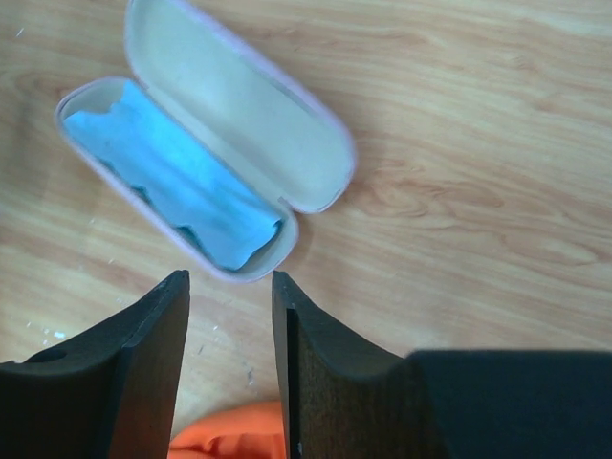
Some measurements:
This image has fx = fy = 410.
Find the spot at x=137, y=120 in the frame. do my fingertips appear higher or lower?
lower
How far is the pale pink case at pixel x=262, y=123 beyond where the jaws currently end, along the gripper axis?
4.7 inches
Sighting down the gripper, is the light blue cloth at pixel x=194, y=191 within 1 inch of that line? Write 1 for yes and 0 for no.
0
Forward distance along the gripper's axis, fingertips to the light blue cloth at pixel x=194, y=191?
3.6 inches
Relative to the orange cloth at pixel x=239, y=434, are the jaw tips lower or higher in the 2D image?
higher
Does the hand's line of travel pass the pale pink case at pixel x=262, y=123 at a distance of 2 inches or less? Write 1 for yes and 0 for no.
1
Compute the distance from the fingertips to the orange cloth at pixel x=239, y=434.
4.6 inches
